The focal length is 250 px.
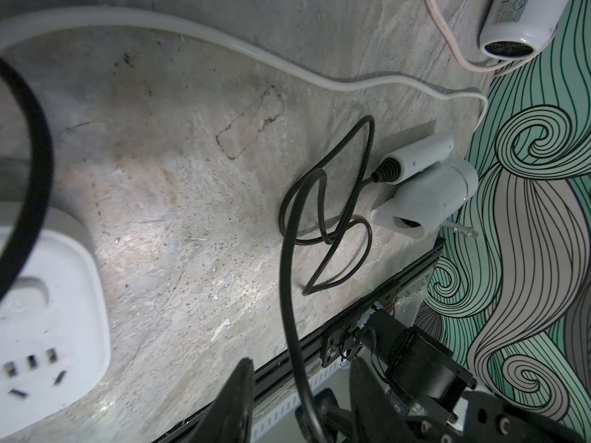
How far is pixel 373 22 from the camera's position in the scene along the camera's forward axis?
204mm

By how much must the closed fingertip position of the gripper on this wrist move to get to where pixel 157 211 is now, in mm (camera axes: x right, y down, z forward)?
(-85, -58, 57)

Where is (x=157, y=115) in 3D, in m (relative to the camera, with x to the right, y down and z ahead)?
(-0.072, -0.052, 0.134)

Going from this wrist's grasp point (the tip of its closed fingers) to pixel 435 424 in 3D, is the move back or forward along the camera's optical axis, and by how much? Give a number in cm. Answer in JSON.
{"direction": "forward", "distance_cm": 4.8}

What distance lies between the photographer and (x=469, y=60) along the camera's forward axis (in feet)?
1.080

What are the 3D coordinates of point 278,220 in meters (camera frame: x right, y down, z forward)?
(-0.015, 0.000, 0.216)

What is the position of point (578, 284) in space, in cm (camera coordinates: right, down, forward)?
(50.7, 10.4, 42.7)

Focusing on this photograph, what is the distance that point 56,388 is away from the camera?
0.121m

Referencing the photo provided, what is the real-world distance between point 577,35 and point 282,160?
522 mm

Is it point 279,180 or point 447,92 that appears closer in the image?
point 279,180

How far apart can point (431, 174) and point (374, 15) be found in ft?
0.593

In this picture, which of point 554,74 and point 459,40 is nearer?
point 459,40

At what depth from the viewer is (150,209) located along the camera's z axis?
0.148m

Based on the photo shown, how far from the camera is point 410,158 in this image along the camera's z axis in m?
0.271

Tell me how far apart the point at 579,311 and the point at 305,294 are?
0.536m

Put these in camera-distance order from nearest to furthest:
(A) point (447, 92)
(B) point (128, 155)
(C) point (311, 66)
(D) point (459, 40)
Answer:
(B) point (128, 155)
(C) point (311, 66)
(D) point (459, 40)
(A) point (447, 92)

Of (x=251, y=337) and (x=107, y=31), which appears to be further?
(x=251, y=337)

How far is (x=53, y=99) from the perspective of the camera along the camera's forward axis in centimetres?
10.8

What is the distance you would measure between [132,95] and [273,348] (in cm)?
25.5

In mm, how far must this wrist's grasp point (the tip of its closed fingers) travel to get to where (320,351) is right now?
284

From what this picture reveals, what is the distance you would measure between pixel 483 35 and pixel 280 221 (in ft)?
1.137

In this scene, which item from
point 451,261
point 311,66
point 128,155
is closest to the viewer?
point 128,155

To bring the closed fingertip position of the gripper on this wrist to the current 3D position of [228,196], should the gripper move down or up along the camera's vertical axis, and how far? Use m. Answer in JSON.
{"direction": "up", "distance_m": 0.068}

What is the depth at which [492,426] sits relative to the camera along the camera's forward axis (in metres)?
0.125

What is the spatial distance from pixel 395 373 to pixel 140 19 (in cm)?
40.7

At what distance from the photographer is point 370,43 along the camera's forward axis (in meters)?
0.210

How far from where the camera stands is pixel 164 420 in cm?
21.4
